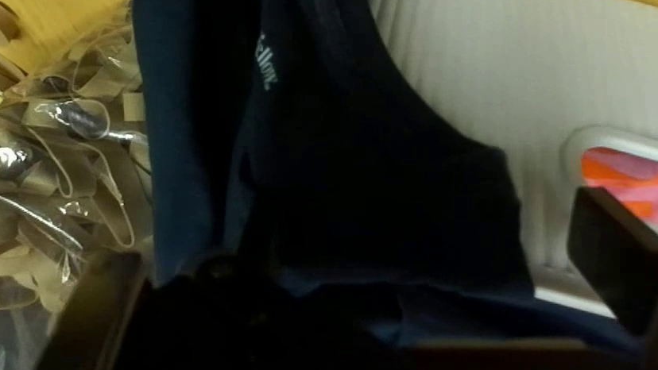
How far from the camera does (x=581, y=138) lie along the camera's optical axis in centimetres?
18.9

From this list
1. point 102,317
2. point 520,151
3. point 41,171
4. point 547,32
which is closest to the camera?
point 102,317

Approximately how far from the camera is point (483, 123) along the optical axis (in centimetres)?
19.0

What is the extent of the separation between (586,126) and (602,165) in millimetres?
15

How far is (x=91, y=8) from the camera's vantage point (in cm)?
33.0

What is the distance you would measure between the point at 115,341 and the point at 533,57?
6.88 inches

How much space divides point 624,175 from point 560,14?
7.0cm

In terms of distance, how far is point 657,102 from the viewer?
8.07 inches

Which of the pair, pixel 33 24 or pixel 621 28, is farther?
pixel 33 24

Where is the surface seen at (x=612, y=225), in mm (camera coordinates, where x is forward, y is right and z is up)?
(134, 64, -9)

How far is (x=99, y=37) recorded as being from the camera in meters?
0.280

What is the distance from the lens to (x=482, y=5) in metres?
0.222

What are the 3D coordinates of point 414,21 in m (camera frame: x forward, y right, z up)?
(0.213, 0.032, 0.061)

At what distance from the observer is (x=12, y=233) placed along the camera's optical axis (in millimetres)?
249

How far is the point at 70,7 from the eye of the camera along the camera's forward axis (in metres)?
0.334

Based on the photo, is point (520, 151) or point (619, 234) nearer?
point (619, 234)

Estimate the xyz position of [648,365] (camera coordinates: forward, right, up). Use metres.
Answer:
(0.079, 0.042, -0.024)

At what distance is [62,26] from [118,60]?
0.111 meters

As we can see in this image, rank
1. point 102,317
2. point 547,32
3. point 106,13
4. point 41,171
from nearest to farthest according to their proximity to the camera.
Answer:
1. point 102,317
2. point 547,32
3. point 41,171
4. point 106,13

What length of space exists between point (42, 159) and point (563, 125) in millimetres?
212

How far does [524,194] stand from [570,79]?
0.181 feet

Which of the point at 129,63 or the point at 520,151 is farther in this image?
the point at 129,63

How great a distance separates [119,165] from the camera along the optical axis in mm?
264
